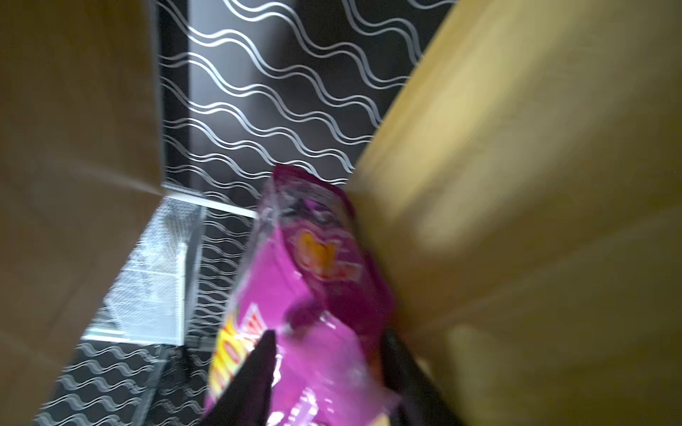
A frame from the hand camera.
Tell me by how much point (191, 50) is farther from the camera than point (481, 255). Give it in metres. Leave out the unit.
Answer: 0.190
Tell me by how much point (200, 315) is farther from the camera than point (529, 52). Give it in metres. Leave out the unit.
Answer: 0.699
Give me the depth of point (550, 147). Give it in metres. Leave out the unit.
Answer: 0.070
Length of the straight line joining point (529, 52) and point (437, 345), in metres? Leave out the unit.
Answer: 0.105
